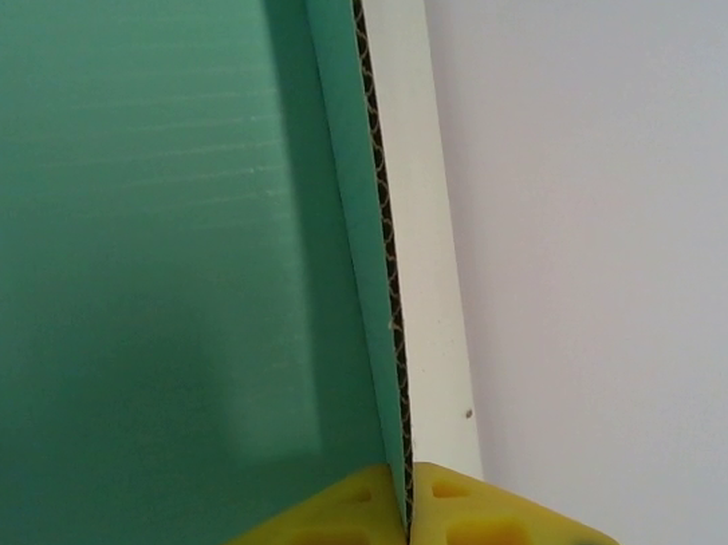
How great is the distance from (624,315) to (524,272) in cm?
7.9

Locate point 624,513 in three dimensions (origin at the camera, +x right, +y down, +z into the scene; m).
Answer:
(0.203, 0.189, 0.390)

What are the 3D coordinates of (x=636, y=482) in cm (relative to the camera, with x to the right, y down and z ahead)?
(20.8, 16.1, 38.3)

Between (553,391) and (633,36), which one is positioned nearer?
(633,36)

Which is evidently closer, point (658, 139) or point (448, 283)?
point (658, 139)

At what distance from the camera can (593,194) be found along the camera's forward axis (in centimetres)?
37.1

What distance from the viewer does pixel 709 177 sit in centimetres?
33.4

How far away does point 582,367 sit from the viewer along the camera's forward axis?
1.283 ft

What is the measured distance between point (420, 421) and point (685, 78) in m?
0.29

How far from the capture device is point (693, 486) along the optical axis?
36.3cm

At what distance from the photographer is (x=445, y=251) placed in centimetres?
42.5

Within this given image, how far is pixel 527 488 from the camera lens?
0.43m

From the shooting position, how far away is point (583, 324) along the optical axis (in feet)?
1.27

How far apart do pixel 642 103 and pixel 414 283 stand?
198mm

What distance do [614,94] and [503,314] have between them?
179 mm

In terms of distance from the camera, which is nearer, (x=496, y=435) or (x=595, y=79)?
(x=595, y=79)

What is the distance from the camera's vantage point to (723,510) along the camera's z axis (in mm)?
355

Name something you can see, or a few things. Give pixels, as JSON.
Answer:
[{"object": "paper box", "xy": [134, 237]}]
